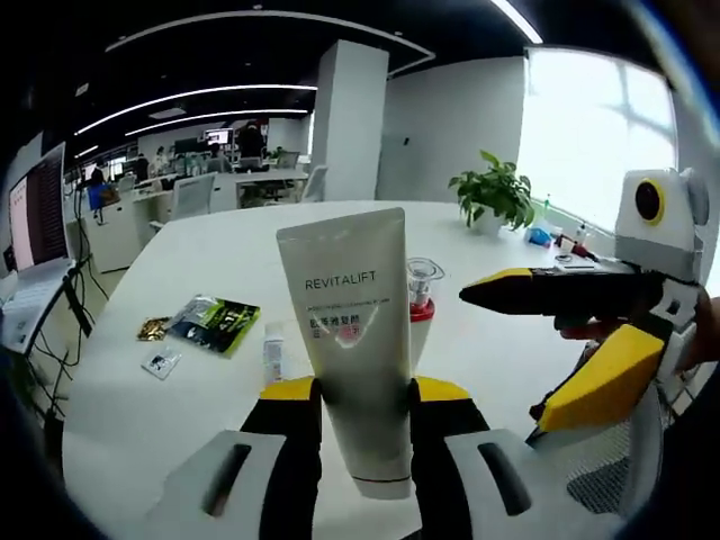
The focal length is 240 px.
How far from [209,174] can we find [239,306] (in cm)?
167.0

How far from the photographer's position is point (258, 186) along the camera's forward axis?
333.3cm

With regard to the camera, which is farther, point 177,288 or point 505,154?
point 505,154

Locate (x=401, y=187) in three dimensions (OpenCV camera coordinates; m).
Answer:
(0.566, -1.274, 3.502)

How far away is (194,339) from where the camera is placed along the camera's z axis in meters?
0.293

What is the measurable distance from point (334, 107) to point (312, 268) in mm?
3061

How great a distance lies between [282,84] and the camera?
140.80 inches

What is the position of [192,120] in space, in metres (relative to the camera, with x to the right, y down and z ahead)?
(-4.091, -3.551, 3.713)

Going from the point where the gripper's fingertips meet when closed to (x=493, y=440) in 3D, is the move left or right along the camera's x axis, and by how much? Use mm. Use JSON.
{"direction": "right", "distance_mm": 41}

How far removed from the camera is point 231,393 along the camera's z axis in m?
0.236

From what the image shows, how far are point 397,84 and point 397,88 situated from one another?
0.268 feet

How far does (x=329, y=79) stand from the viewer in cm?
232.5

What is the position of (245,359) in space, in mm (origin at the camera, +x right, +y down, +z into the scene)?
(-167, 126, 289)

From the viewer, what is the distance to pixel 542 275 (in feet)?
0.372

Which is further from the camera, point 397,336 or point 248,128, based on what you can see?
point 248,128

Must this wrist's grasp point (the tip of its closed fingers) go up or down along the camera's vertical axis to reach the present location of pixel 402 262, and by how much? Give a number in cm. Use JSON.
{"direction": "up", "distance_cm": 5.3}

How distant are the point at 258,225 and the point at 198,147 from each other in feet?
16.901

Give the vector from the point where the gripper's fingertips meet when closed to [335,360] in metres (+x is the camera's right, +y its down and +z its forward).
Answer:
(-0.010, -0.012, -0.028)

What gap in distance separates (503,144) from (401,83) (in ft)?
7.278

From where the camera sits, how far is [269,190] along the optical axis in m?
3.287

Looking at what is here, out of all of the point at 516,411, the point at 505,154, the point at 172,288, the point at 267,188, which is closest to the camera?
the point at 516,411

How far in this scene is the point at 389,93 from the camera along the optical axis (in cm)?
330.6

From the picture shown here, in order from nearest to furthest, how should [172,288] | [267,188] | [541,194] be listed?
[172,288] < [541,194] < [267,188]

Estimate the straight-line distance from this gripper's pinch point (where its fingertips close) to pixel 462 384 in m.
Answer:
0.237

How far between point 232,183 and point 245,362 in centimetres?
224.7

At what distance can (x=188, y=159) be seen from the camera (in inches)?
149.73

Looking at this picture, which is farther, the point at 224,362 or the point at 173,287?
the point at 173,287
